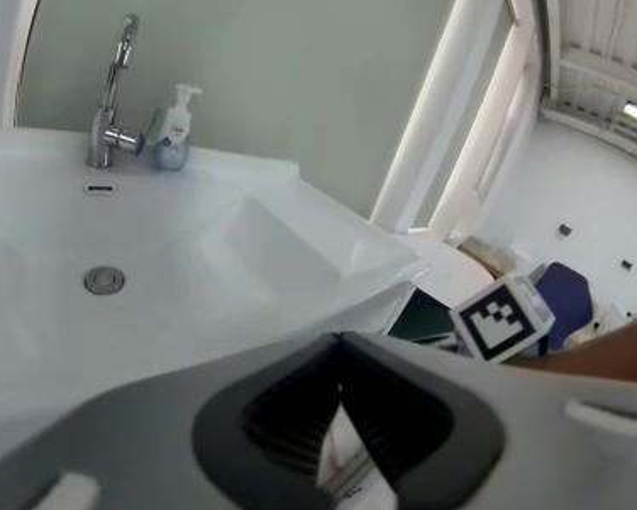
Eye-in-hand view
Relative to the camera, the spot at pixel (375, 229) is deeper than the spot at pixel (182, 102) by 6.8 inches.
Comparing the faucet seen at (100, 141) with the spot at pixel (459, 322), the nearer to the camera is the spot at pixel (459, 322).
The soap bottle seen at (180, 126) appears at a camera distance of 16.2 inches.
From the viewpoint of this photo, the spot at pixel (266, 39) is 22.2 inches away.
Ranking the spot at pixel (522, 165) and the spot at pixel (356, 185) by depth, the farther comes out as the spot at pixel (522, 165).
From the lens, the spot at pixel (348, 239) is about 20.6 inches away.
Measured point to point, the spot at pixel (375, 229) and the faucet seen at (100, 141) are 22.6 inches apart.
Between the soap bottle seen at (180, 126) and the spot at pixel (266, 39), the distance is 16.3 inches.
